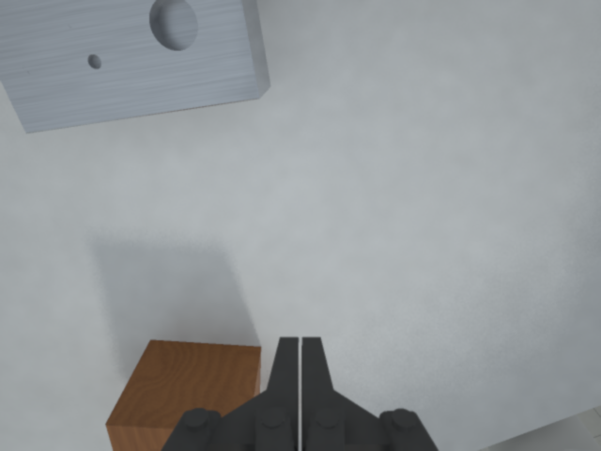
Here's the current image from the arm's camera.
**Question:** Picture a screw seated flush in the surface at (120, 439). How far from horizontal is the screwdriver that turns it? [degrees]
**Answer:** 90

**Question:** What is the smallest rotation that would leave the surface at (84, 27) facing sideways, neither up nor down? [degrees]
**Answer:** 90

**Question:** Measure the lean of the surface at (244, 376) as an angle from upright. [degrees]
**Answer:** 0

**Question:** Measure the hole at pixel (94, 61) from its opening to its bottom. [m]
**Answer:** 0.003

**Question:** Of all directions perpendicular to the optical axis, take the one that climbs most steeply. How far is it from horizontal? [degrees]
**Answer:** 27

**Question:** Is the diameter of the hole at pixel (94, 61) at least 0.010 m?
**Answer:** No

